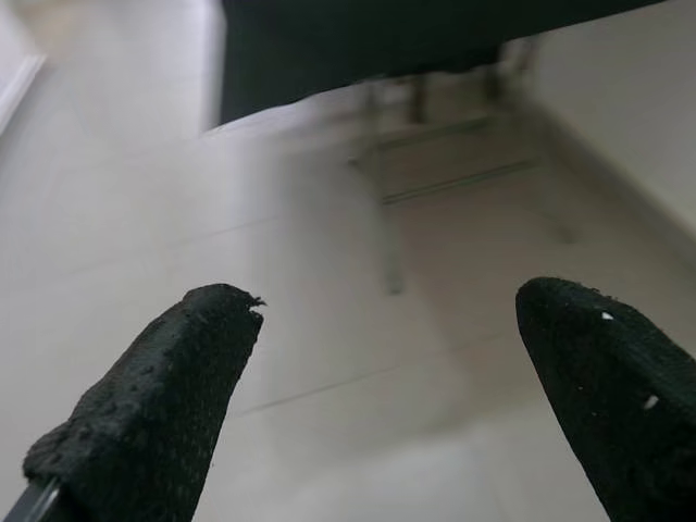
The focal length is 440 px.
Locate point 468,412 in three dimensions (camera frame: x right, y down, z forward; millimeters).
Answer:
(233, 300, 886)

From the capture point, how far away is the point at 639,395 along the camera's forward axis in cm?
6.3

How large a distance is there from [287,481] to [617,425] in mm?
858

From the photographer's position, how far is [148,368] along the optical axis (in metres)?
0.06

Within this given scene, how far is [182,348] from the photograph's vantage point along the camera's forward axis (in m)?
0.07

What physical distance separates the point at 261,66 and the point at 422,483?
73.9 cm

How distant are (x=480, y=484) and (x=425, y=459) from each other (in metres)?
0.10

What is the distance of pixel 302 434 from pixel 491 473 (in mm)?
360

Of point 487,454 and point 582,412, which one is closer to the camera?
point 582,412

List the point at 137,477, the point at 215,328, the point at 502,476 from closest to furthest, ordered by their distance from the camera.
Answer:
the point at 137,477
the point at 215,328
the point at 502,476

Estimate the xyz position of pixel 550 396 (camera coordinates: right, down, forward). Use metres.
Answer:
(0.039, 0.026, 0.087)

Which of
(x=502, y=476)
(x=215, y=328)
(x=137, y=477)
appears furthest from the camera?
(x=502, y=476)

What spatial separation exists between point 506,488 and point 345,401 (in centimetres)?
33.6

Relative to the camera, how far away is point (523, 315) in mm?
101

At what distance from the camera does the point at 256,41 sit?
461 millimetres

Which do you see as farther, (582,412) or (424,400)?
(424,400)

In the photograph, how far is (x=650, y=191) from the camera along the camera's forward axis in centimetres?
98.2

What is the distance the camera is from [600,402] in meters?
0.07

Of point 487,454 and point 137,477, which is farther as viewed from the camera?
point 487,454

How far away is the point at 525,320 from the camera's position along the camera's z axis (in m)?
0.10

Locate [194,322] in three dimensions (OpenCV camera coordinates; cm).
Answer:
(-2.7, 1.0, 7.7)

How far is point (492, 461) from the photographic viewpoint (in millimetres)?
832
